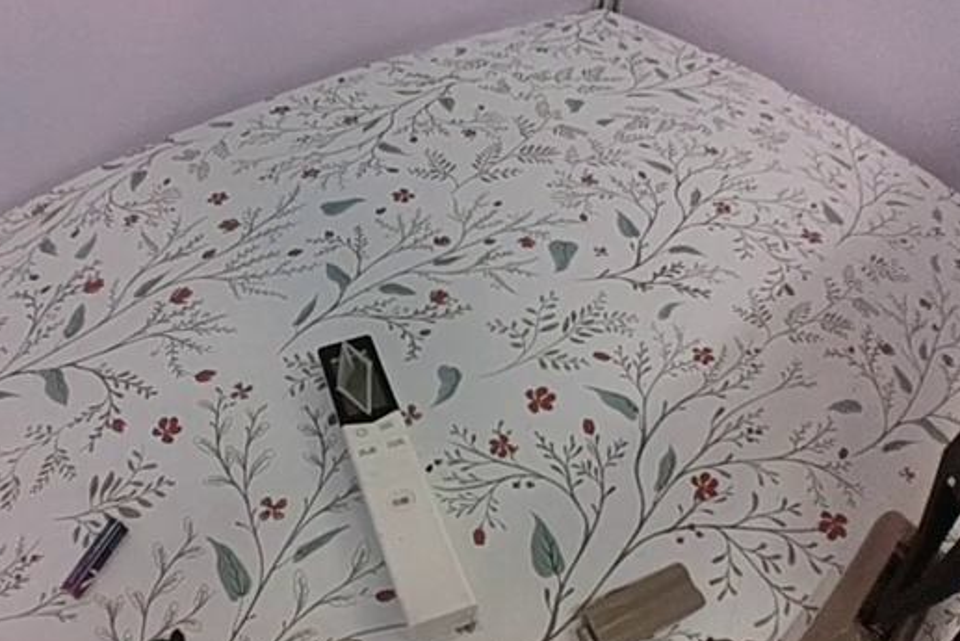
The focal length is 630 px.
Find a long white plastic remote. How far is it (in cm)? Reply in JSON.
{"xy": [431, 584], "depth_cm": 23.6}
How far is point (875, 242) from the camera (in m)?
0.423
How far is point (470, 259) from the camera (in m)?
0.399
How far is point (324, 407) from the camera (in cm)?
32.4
